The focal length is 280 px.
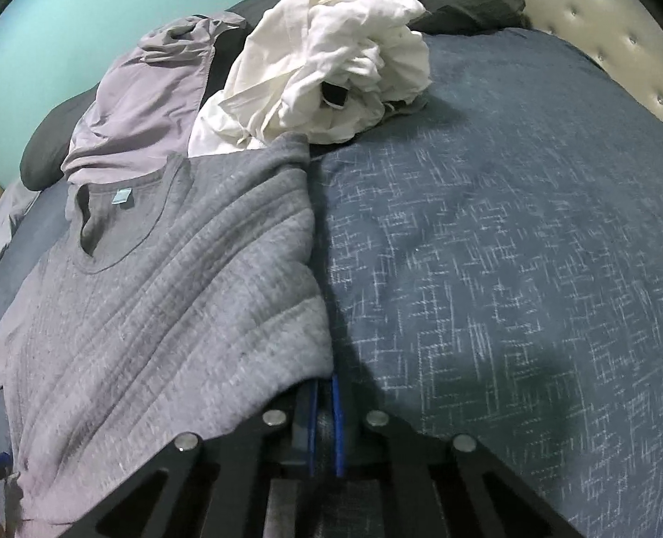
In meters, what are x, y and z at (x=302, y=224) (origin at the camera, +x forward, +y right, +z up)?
(0.154, -0.016, 0.025)

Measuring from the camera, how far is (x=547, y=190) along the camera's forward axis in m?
0.162

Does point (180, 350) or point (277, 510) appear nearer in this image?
point (277, 510)

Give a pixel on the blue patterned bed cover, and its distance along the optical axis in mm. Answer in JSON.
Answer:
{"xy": [508, 251], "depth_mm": 145}

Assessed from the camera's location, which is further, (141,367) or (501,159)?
(501,159)

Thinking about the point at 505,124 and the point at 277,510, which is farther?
the point at 505,124

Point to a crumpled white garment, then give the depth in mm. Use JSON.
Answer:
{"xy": [325, 68], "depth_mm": 159}

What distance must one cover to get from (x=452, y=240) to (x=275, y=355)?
11.9 cm

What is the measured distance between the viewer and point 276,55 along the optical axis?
0.596ft

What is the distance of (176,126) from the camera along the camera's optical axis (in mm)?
296

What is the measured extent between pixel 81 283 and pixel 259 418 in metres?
0.265

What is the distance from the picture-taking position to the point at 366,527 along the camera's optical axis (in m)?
0.076

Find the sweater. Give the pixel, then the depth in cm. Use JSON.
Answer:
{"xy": [164, 297], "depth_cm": 15.3}

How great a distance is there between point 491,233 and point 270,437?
16.1 cm

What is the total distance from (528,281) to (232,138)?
287mm

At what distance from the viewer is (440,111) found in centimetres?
24.6

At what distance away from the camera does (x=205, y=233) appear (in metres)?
0.162

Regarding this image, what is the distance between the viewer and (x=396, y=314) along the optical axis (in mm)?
141

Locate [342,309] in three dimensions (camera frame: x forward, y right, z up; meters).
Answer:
(0.148, 0.006, -0.021)

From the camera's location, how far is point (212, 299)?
0.465ft
